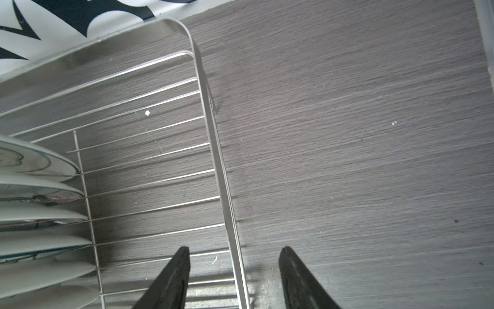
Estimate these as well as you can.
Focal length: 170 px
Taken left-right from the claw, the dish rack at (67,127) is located 10.1 in left.
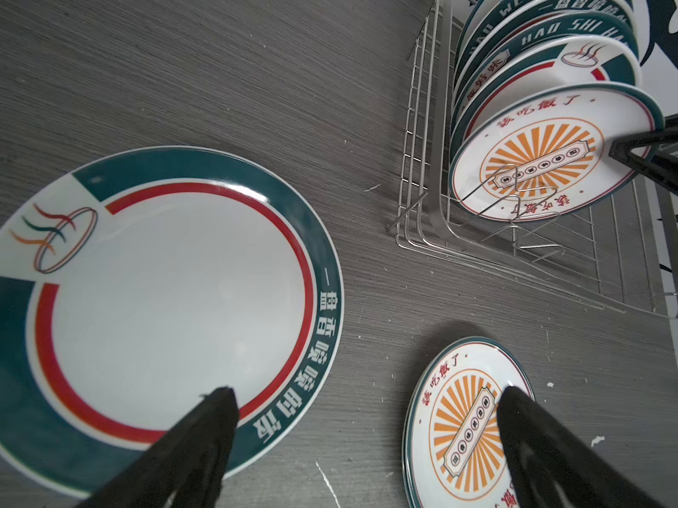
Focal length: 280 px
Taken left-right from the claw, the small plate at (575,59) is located 7.2 in right.
